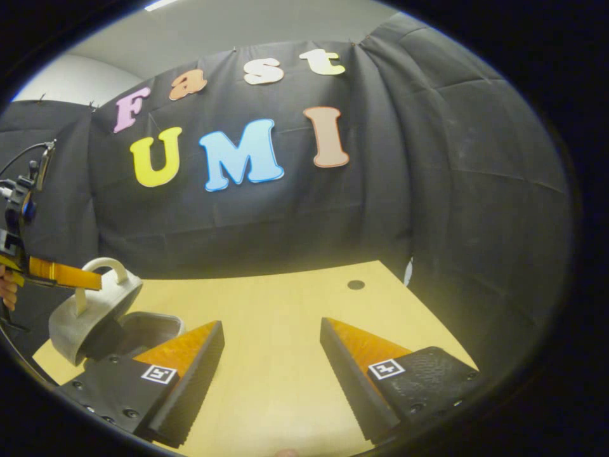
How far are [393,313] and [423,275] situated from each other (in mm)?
456

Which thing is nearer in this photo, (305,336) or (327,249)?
(305,336)

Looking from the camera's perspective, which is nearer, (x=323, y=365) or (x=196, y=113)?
(x=323, y=365)

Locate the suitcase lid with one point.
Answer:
[94,314]

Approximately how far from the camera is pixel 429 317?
394 mm

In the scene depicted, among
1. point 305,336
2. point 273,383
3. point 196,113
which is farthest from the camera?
point 196,113

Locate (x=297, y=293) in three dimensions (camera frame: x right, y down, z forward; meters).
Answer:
(-0.017, 0.222, 0.587)

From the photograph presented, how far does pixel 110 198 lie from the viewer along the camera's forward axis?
2.368 ft

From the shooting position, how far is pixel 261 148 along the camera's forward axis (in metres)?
0.797

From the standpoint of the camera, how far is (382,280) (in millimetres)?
618

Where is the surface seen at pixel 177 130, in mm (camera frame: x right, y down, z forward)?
(-586, -558, 736)

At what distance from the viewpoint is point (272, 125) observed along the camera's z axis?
30.66 inches

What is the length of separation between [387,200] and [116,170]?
140.6cm

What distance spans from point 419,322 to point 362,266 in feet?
1.201

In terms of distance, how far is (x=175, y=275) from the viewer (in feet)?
2.778

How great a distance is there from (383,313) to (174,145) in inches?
43.76

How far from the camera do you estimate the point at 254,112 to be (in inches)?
29.97

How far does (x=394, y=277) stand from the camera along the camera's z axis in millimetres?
620
